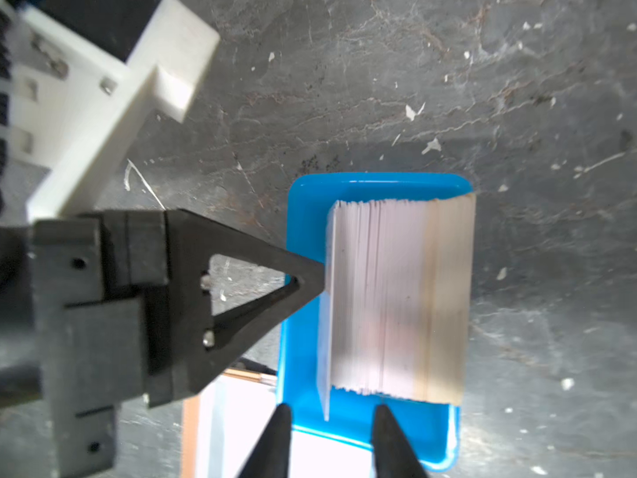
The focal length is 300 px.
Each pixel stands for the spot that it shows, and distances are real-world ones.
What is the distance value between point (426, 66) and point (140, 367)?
20.4 cm

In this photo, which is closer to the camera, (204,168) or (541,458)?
(541,458)

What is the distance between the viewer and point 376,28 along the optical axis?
0.196 metres

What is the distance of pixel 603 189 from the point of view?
0.147 m

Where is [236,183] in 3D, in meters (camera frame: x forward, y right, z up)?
(0.232, -0.062, 0.039)

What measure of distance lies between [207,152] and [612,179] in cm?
26.3

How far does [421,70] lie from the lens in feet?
0.605

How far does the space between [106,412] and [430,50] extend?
223mm

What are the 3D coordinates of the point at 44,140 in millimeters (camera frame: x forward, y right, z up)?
(101, -87, 29)

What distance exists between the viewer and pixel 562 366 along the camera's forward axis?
15.0 centimetres

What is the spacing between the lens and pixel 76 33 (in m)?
0.097

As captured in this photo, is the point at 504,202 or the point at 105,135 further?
the point at 504,202

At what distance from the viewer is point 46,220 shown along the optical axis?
0.082m

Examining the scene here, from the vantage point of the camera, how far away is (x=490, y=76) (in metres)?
0.169

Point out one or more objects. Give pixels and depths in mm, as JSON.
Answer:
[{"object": "blue tray", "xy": [309, 204], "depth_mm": 164}]

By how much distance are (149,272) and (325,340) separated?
8.6 cm

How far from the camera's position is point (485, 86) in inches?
6.70

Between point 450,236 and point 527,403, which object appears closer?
point 450,236
